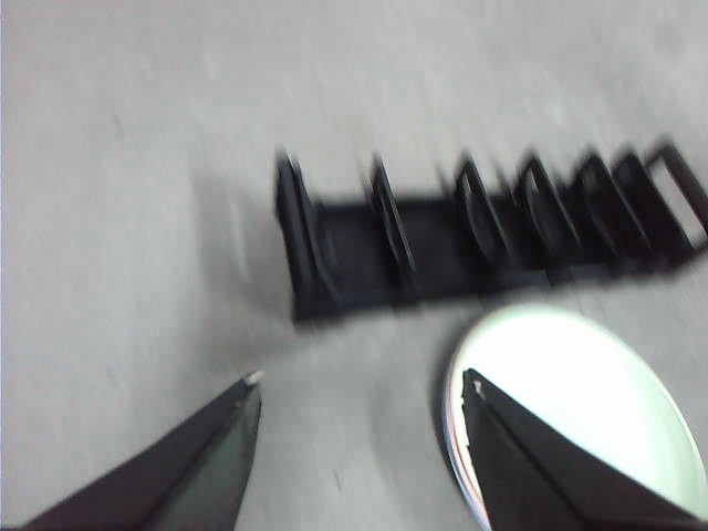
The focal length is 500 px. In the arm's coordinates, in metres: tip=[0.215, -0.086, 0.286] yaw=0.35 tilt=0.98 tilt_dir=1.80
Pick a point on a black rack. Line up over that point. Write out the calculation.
Black rack: pixel (382, 251)
Spot straight below the gripper: below the picture
Gap right in the picture ≈ 0.063 m
Gap up in the picture ≈ 0.235 m
Picture right, in the arm's axes = (cos(yaw), sin(yaw)) = (cos(0.35), sin(0.35)) = (0.939, 0.343)
Picture up, in the arm's axes = (-sin(yaw), cos(yaw)) = (-0.343, 0.939)
Move = gap right * picture right + gap up * picture up = 0.063 * (0.939, 0.343) + 0.235 * (-0.343, 0.939) = (-0.021, 0.242) m
Target = tip + move = (0.215, -0.086) + (-0.021, 0.242) = (0.194, 0.156) m
Length of the move = sqrt((-0.021)^2 + 0.242^2) = 0.243 m
Lined up to begin with (within 0.02 m)? 0.243 >= 0.02, so no
